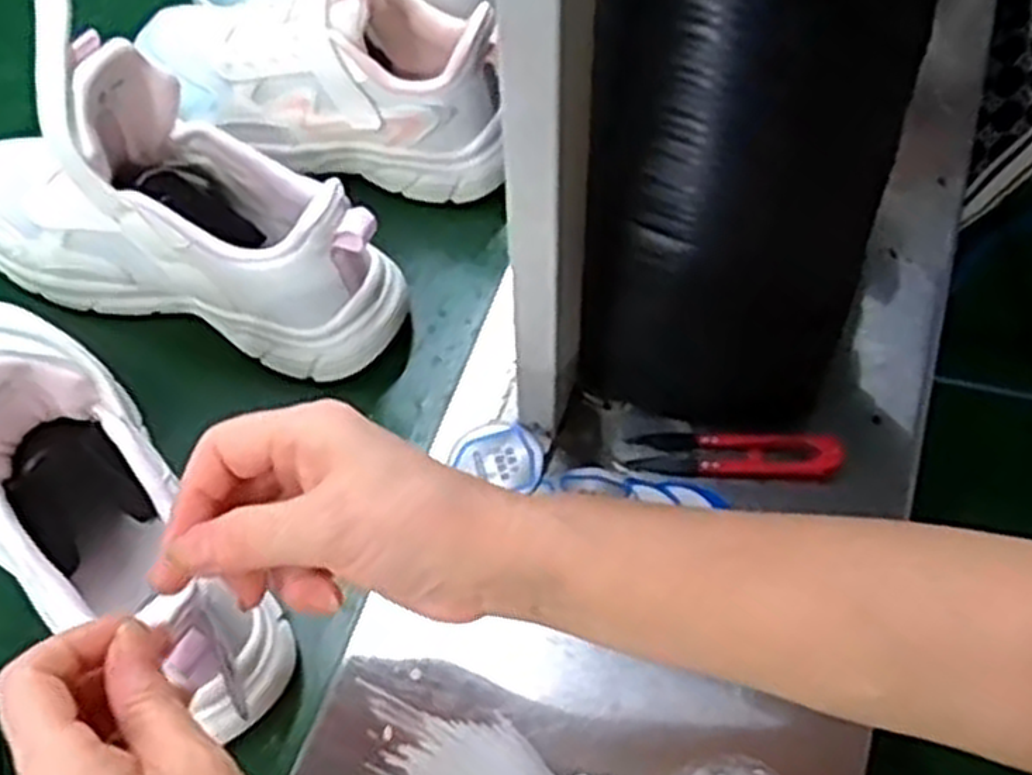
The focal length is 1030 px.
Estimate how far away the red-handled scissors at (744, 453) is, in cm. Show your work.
Opposite edges: (616, 454), (845, 457)
True size across the view: about 11.5 cm
Size in pixels = sqrt((845 - 616)^2 + (457 - 454)^2) = 229 px
Distance = focal length * true size / size in pixels = 1030 * 11.5 / 229 = 51.7 cm
